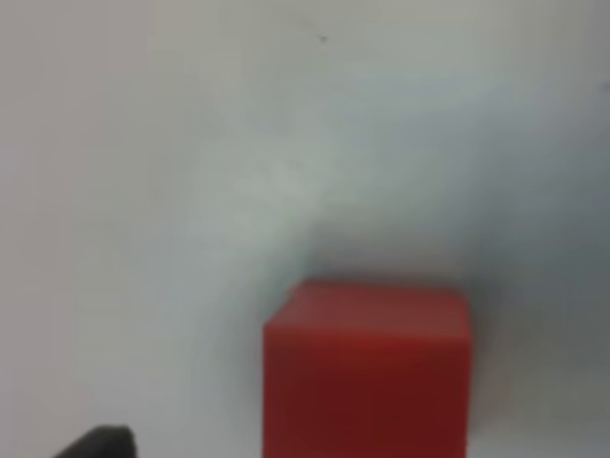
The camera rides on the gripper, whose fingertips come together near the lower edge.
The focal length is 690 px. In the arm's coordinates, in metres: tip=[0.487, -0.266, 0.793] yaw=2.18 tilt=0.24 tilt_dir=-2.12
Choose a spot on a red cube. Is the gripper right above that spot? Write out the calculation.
Red cube: pixel (368, 402)
Spot straight below the gripper: (395, 426)
Offset right in the image: about -0.005 m
Offset up in the image: about 0.005 m
Image right, in the arm's axes = (cos(yaw), sin(yaw)) = (cos(2.18), sin(2.18)) = (-0.572, 0.820)
Image up, in the arm's axes = (-sin(yaw), cos(yaw)) = (-0.820, -0.572)
Move = offset right * image right + offset up * image up = -0.005 * (-0.572, 0.820) + 0.005 * (-0.820, -0.572) = (-0.001, -0.007) m
New position = tip + move = (0.487, -0.266) + (-0.001, -0.007) = (0.486, -0.273) m
Distance to move = sqrt((-0.001)^2 + (-0.007)^2) = 0.007 m
Lined up (within 0.02 m)? 0.007 < 0.02, so yes
